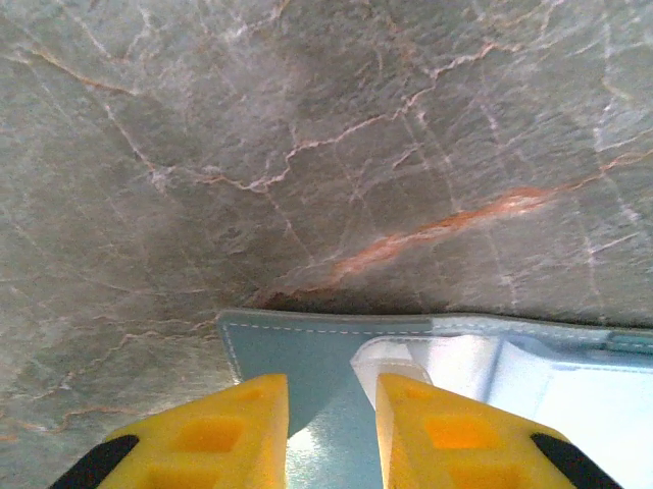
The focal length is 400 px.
What is the distance between the camera and the spot at 140,400? Give it in cm. Round it. Number only.
15

What is the distance between the camera and the spot at 594,77? Give it in cm. Round it. Number only.
7

What is the distance between the camera and the spot at 423,321? Give it in cm. Round it. Number only.
10

What is the distance between the camera and the spot at 111,159? Give it in cm. Round it. Number only.
10

What is the distance between the camera and the spot at 285,328? Give it in cm. Round it. Number only.
11

